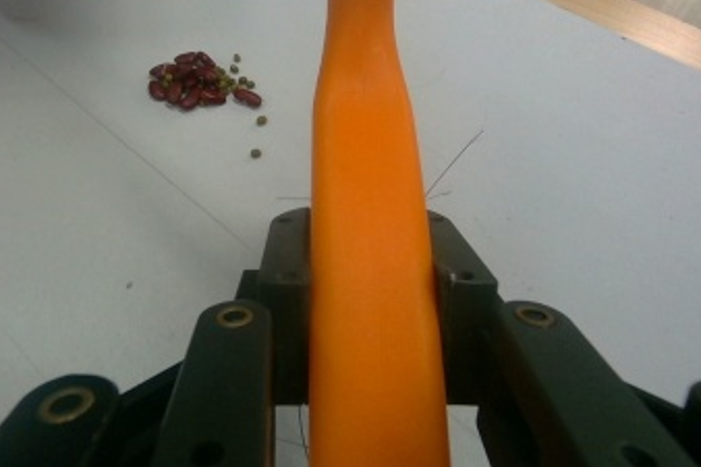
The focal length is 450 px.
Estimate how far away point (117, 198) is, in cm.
21.4
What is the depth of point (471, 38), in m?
0.302
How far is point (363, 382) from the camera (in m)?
0.073
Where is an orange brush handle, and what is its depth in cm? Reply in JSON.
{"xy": [376, 391], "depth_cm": 7.2}
